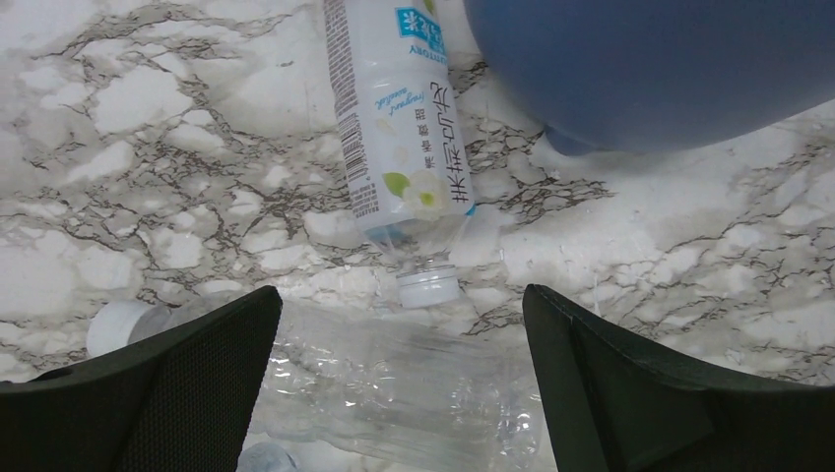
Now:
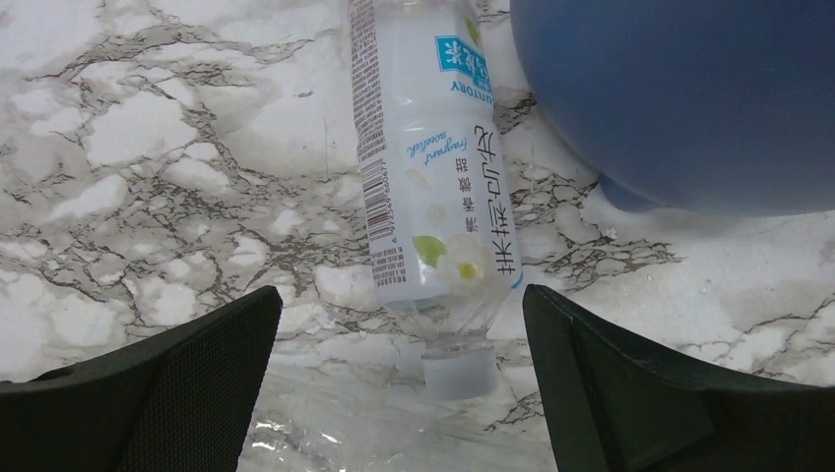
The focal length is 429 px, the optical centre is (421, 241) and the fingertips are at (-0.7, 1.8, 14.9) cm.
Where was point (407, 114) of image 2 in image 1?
[374, 74]
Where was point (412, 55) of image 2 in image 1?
[376, 24]
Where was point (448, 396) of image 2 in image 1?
[421, 315]
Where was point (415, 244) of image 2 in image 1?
[384, 179]
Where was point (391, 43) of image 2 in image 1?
[358, 15]
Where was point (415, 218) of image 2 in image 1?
[383, 158]
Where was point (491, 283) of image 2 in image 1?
[448, 209]
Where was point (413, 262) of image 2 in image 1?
[383, 194]
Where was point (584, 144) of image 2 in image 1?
[529, 98]
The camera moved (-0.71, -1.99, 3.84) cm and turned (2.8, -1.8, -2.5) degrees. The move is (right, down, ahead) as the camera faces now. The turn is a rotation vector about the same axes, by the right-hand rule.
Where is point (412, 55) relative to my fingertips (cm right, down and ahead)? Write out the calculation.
In image 1: (376, 24)
Lens distortion: small
Without the rotation = (376, 24) rotated by (-2.8, 1.8, 2.5) degrees = (399, 49)
Disparity in x = 399 − 412 = -13 px
Pixels from centre = 399 − 421 = -22 px
Depth = (focal length × move right − pixels from centre × move ahead) / disparity = (429 × (-0.71) − (-22) × 3.84) / (-13) = (-304.59 − (-84.48)) / (-13) = -220.11 / (-13) = 16.9 cm
Right of the camera = (x − centre x) × depth / focal length = (412 − 421) × 16.9 / 429 = -0.4 cm
Down from the camera = (y − centre y) × depth / focal length = (55 − 241) × 16.9 / 429 = -7.3 cm
Offset = (right, down, depth) − fingertips = (-0.4, -7.3, 16.9) − (-0.7, 1.8, 14.9) = (0.3, -9.1, 2.0) cm
Is that point where the fingertips would close? no
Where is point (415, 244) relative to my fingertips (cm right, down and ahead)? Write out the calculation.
In image 1: (384, 179)
Lens distortion: small
Without the rotation = (384, 179) rotated by (-2.8, 1.8, 2.5) degrees = (400, 199)
Disparity in y = 199 − 244 = -45 px
Pixels from centre = 199 − 241 = -42 px
Depth = (focal length × move down − pixels from centre × move ahead) / disparity = (429 × (-1.99) − (-42) × 3.84) / (-45) = (-853.71 − (-161.28)) / (-45) = -692.43 / (-45) = 15.4 cm
Right of the camera = (x − centre x) × depth / focal length = (415 − 421) × 15.4 / 429 = -0.2 cm
Down from the camera = (y − centre y) × depth / focal length = (244 − 241) × 15.4 / 429 = 0.1 cm
Offset = (right, down, depth) − fingertips = (-0.2, 0.1, 15.4) − (-0.7, 1.8, 14.9) = (0.5, -1.7, 0.5) cm
Is that point where the fingertips would close? no
